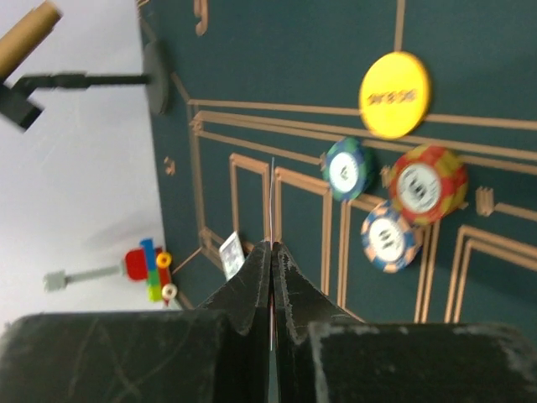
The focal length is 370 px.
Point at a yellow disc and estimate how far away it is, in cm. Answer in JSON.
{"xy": [393, 94], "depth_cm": 21.0}
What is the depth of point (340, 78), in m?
0.250
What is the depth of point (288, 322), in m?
0.071
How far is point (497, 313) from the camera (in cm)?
18.6
